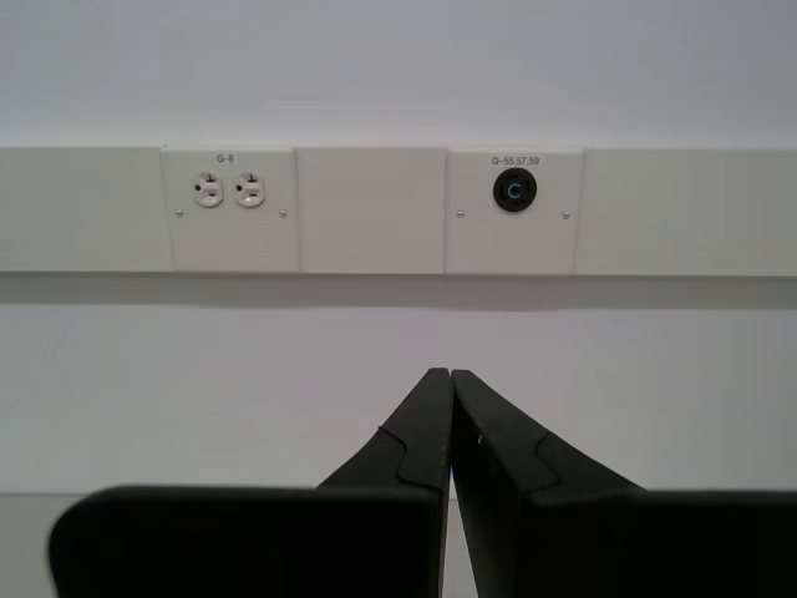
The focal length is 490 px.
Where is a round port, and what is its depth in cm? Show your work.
Pixel: (513, 189)
Endpoints: (514, 168), (514, 212)
Size in pixels = 212 - 168 = 44 px
Actual size ~ 4.0 cm
Depth = focal length * actual size / size in pixels = 490 * 4.0 / 44 = 44.5 cm
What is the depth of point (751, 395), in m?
0.571
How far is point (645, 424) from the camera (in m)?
0.581
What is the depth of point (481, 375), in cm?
56.0
